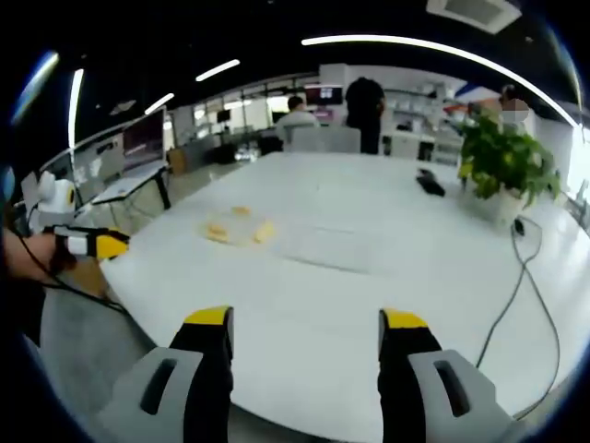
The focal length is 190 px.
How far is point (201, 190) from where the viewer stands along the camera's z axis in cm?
73.5

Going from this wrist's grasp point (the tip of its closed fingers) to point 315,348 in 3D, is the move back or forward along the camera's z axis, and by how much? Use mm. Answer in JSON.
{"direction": "forward", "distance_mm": 76}

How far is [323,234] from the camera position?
40.6 centimetres

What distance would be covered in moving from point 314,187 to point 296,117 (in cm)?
188.5

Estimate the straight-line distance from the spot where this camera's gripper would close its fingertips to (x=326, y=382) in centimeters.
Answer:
12.6

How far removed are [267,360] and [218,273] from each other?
0.188 metres

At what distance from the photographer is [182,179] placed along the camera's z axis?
3943 millimetres

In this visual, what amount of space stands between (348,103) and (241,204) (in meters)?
2.333

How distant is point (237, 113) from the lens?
4776 millimetres

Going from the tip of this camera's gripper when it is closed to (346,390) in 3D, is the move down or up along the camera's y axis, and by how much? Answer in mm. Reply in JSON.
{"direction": "down", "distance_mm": 125}

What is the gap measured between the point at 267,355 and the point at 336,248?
229 mm

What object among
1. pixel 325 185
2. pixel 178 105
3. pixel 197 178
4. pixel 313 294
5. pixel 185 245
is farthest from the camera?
pixel 178 105

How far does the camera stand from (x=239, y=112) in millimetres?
4774

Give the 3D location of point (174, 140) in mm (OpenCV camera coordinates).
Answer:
(-3804, -2483, 4508)

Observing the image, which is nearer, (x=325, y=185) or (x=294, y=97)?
(x=325, y=185)

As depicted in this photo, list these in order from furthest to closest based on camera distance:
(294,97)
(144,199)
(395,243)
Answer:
(294,97), (144,199), (395,243)

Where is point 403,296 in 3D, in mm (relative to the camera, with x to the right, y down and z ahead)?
(151, 108, 254)

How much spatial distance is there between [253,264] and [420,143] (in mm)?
3089

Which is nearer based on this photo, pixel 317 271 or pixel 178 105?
pixel 317 271

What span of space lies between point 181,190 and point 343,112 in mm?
3353

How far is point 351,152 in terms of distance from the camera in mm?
1152

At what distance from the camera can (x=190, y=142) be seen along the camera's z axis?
4.345 meters

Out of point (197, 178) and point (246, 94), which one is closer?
point (197, 178)

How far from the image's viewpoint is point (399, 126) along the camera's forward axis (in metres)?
4.221

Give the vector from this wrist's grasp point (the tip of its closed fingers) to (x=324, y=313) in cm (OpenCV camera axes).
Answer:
(1.7, 6.6, 12.1)

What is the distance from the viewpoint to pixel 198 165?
4591 millimetres

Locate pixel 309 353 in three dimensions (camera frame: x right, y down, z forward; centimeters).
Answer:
(0.7, 15.5, 19.8)
